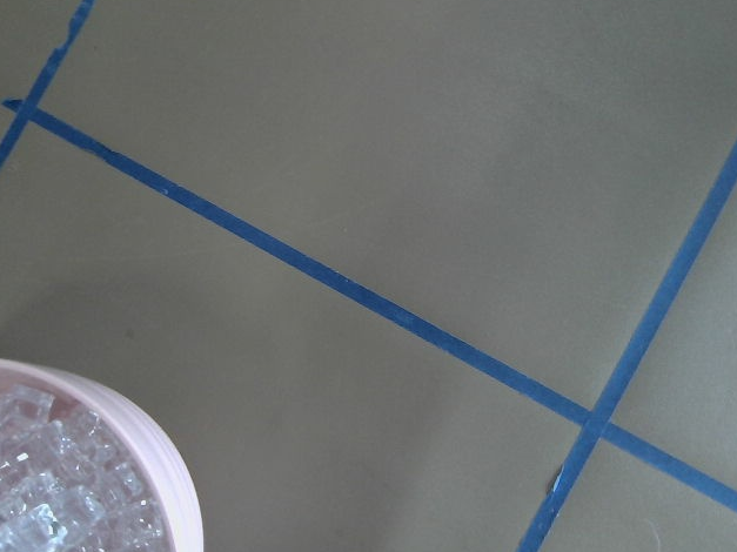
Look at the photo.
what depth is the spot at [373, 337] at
Roughly 321 mm
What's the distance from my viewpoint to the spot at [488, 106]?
Roughly 324 mm
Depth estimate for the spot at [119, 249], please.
Roughly 341 mm
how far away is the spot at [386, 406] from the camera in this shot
Roughly 317 mm
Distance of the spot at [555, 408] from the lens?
Roughly 307 mm
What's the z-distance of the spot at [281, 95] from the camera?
Roughly 337 mm
